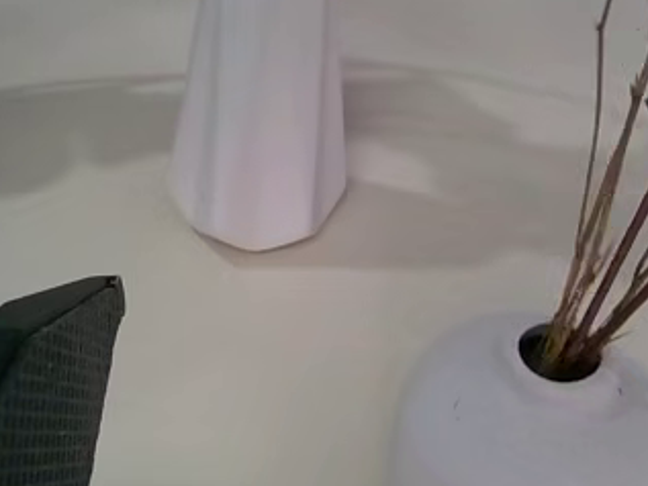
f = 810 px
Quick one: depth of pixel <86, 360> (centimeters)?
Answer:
9
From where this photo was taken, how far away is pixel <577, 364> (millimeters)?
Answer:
198
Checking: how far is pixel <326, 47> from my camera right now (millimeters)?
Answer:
321
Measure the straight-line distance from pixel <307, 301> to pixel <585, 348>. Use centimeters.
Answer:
17
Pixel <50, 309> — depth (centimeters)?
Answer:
9
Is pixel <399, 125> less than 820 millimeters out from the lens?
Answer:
Yes.
